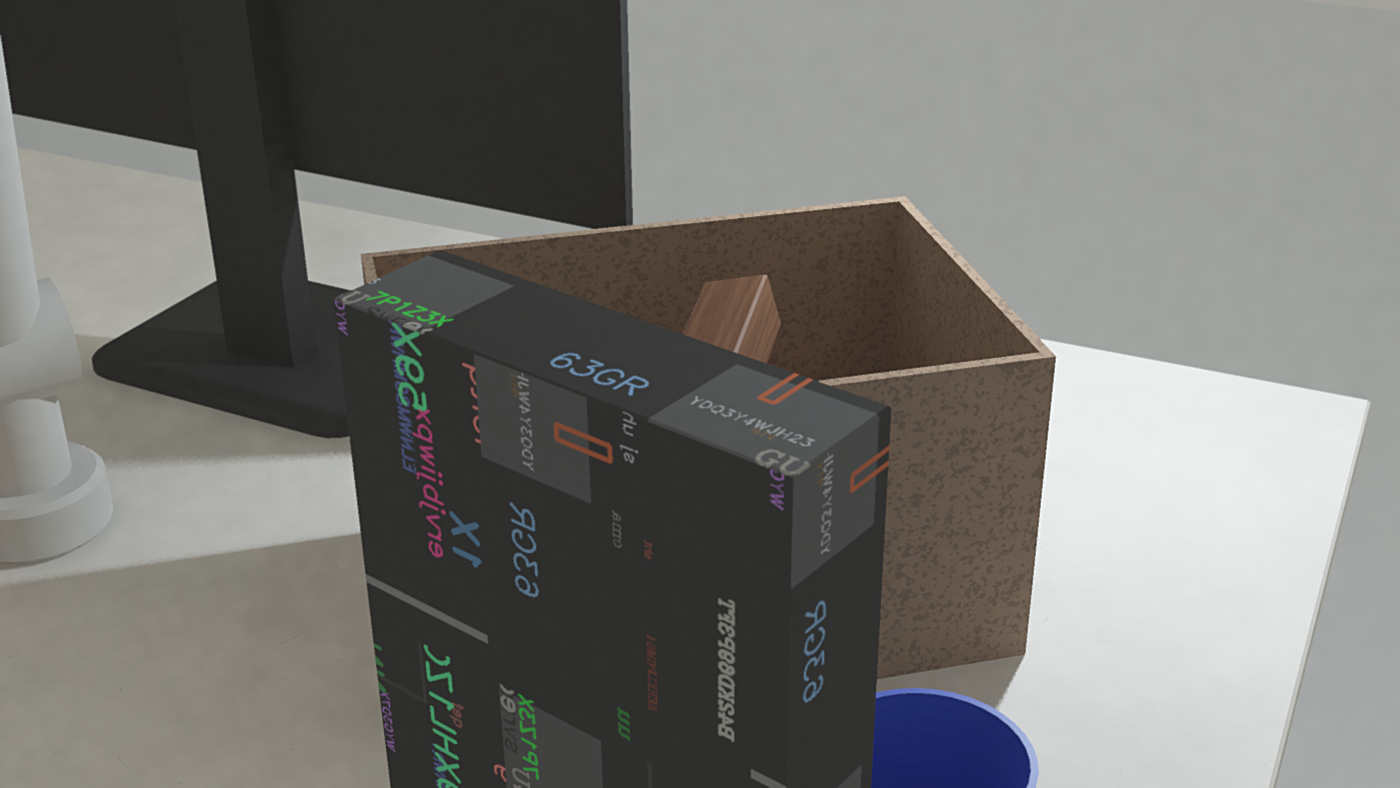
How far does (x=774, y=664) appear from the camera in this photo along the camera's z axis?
1.803 feet

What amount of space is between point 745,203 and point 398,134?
260.1 cm

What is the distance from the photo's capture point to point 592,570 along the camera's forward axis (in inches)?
23.17

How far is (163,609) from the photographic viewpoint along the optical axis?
3.036 feet

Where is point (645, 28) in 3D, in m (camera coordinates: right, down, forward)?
(-0.146, -0.981, 4.705)

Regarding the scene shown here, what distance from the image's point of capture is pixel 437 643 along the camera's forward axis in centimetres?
66.4

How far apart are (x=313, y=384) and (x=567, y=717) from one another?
0.546 meters

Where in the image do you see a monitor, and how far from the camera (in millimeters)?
(334, 112), 1068 millimeters

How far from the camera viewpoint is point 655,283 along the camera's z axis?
95.6 centimetres

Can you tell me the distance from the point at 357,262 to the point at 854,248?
0.481 metres

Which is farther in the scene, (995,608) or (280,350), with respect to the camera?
(280,350)

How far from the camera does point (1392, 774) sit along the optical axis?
2.075 m

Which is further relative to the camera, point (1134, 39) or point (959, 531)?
point (1134, 39)

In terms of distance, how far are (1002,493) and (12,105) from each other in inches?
29.57

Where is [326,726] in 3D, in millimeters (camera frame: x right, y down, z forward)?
(-179, 159, 841)

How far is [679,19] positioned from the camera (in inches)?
188.02

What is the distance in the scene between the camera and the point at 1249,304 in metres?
3.195

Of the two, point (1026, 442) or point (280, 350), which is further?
point (280, 350)
